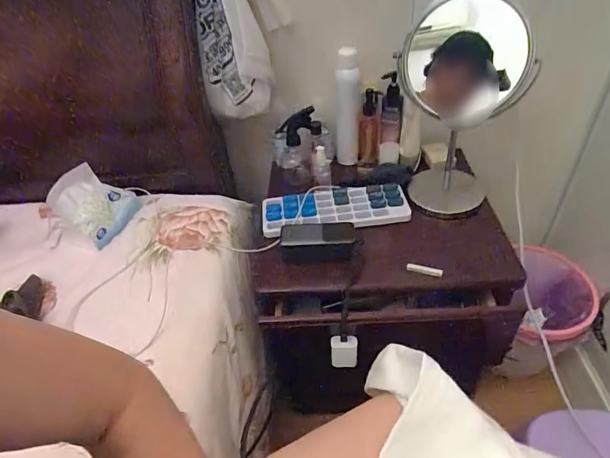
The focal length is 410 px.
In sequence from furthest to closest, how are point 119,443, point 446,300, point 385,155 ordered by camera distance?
point 385,155, point 446,300, point 119,443

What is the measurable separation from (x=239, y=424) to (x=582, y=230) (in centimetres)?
123.1

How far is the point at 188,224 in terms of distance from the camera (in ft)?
2.59

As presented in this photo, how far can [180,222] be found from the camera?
0.80 metres

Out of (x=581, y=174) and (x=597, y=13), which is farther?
(x=581, y=174)

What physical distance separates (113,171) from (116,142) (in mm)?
61

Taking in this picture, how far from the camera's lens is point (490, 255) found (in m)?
0.69

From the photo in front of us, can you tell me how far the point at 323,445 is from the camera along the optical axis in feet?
1.56

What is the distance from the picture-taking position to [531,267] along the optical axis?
1.02m

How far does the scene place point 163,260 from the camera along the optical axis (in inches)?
28.60

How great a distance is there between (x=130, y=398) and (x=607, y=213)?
1.39m

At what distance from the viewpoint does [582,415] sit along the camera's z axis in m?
0.75

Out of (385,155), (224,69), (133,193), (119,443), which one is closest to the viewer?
(119,443)

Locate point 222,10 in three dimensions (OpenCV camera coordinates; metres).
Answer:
(-0.145, -0.384, 0.714)

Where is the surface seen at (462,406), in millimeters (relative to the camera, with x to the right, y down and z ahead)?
(174, 197, 450)

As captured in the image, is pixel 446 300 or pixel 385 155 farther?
pixel 385 155

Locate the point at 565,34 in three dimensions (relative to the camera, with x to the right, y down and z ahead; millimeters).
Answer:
(576, -430, 899)

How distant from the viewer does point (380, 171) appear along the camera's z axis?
857 mm

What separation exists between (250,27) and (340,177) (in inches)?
14.74

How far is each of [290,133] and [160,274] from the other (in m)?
0.38

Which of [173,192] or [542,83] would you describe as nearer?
[173,192]

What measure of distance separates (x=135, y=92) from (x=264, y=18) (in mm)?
291

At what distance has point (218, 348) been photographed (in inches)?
25.39
